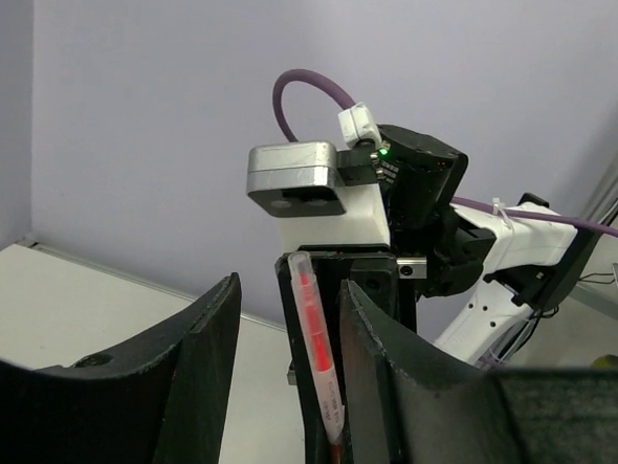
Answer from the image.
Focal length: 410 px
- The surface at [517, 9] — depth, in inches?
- Roughly 24.9 in.
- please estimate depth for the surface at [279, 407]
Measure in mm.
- The camera is 661 mm from the surface at [279, 407].
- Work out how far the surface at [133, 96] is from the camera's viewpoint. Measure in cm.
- About 72.5 cm.
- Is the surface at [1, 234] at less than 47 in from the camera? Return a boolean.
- True
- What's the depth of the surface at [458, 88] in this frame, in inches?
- Around 26.9 in.
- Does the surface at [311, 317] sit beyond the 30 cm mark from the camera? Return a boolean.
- False
